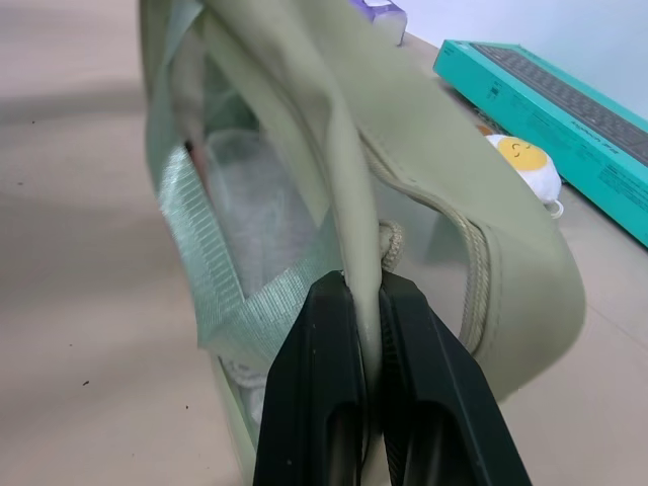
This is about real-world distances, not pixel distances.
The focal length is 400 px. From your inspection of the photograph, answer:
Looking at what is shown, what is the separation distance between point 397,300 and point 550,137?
45.9 cm

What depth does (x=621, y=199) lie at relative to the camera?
390 mm

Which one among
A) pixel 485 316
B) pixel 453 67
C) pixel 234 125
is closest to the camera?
pixel 485 316

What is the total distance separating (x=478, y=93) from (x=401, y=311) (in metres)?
0.530

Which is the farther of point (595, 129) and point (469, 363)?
point (595, 129)

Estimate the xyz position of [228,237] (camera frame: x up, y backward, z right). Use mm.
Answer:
(2, -169, -37)

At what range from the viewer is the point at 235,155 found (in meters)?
0.179

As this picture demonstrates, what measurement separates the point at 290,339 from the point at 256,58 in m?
0.094

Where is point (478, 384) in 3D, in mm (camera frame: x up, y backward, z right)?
(-22, -62, 25)

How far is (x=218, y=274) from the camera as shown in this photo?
0.163m

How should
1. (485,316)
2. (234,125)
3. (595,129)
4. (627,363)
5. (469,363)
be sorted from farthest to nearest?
(595,129) → (627,363) → (234,125) → (485,316) → (469,363)

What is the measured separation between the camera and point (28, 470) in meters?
0.174

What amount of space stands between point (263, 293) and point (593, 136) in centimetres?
44.6

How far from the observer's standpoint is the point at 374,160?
0.381ft

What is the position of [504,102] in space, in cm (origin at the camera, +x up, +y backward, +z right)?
(17.0, -48.9, 22.7)

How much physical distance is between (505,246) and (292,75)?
71 millimetres

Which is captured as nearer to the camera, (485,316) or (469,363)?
(469,363)

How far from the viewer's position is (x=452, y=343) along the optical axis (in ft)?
0.219

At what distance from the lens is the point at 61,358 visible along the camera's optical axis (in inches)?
8.21

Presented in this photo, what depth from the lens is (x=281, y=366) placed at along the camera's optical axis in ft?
0.213

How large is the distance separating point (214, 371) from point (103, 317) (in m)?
0.072

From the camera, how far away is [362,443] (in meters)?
0.069

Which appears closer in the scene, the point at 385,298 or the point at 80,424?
the point at 385,298
